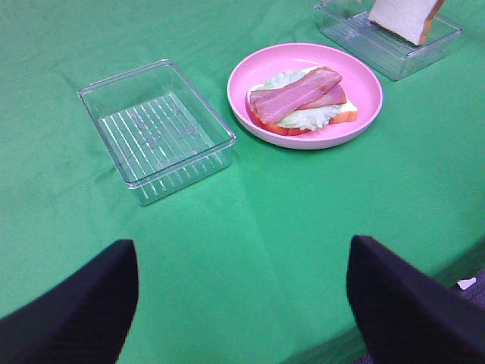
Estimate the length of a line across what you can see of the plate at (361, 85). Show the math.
True span ≈ 21.0 cm
Opposite edges: (227, 96), (382, 96)
Apparent span = 382 − 227 = 155 px
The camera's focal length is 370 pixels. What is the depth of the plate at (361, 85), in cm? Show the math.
Depth = focal length × true span / apparent span = 370 × 21.0 / 155 = 50.1 cm
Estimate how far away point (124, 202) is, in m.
0.44
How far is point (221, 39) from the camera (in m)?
0.66
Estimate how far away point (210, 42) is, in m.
0.65
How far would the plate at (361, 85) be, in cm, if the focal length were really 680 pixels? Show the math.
Depth = focal length × true span / apparent span = 680 × 21.0 / 155 = 92.1 cm
